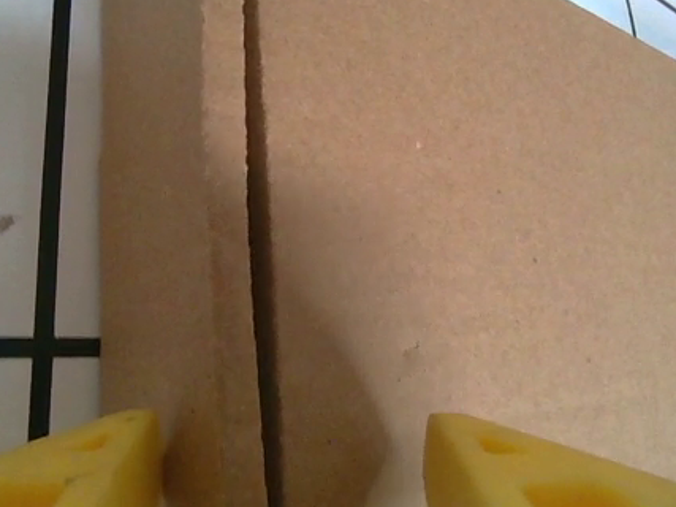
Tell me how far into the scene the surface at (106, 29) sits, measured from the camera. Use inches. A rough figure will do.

5 inches.

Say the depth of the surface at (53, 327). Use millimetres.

119 millimetres.

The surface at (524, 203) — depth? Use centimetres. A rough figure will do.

16 centimetres.

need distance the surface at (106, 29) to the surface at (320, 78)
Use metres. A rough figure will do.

0.05 metres.

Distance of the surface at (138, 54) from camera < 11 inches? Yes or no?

Yes.

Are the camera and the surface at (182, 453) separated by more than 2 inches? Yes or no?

Yes.

